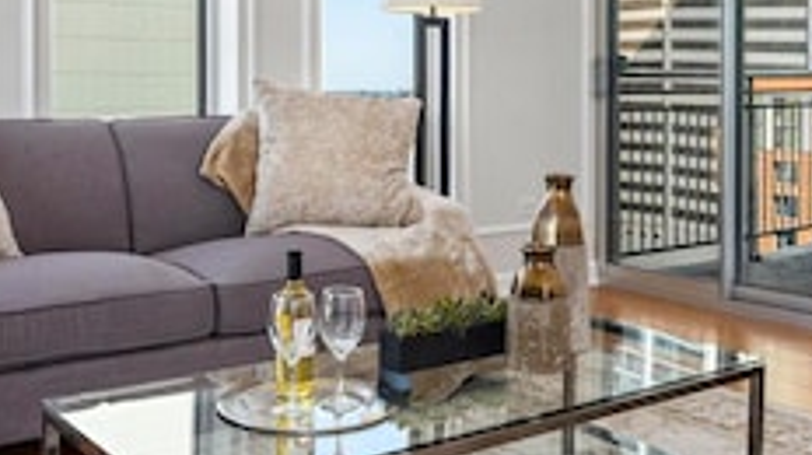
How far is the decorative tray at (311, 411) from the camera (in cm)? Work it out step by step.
Endpoints: (214, 403), (386, 420)
Physical span ~ 30.5 cm
Span in pixels = sqrt((386 - 214)**2 + (420 - 403)**2) = 173 px
Focal length ~ 1090 px
Depth = focal length * physical span / span in pixels = 1090 * 30.5 / 173 = 192.2 cm
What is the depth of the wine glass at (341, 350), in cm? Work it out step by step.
Endpoints: (341, 284), (346, 412)
Physical span ~ 23.7 cm
Span in pixels = sqrt((346 - 341)**2 + (412 - 284)**2) = 128 px
Depth = focal length * physical span / span in pixels = 1090 * 23.7 / 128 = 201.8 cm
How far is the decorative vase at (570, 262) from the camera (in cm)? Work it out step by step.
Endpoints: (549, 173), (578, 353)
Physical span ~ 40.2 cm
Span in pixels = sqrt((578 - 549)**2 + (353 - 173)**2) = 182 px
Depth = focal length * physical span / span in pixels = 1090 * 40.2 / 182 = 240.8 cm
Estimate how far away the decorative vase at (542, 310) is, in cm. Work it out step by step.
Endpoints: (539, 245), (539, 376)
Physical span ~ 27.0 cm
Span in pixels = 376 - 245 = 131 px
Depth = focal length * physical span / span in pixels = 1090 * 27.0 / 131 = 224.7 cm
